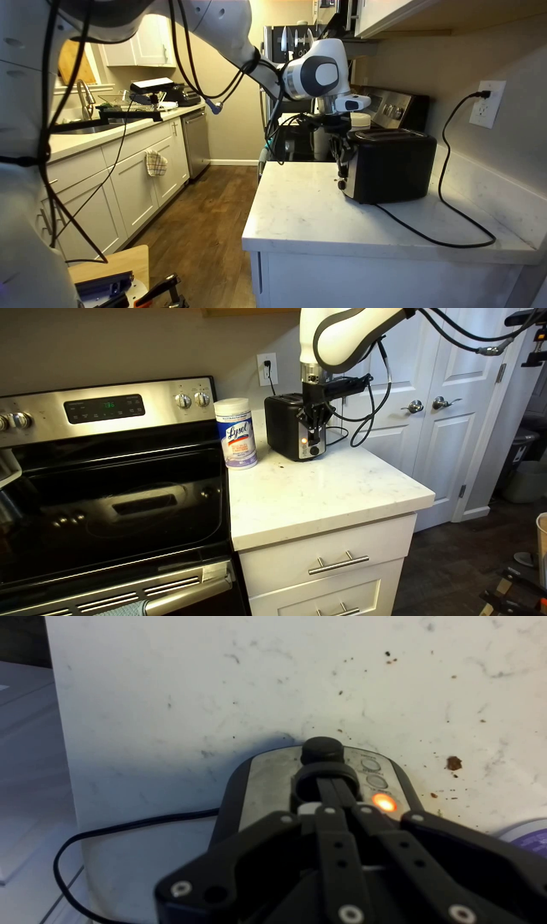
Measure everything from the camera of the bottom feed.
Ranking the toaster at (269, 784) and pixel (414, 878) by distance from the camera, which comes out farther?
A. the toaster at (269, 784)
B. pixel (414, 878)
A
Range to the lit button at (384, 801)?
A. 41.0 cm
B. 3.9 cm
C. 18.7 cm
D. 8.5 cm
C
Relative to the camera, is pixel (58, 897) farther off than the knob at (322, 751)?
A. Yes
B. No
A
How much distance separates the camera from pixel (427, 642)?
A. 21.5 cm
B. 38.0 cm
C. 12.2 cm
A
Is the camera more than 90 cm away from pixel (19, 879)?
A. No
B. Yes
A
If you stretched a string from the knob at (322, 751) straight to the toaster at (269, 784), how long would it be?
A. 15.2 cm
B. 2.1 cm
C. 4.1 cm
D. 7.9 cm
C
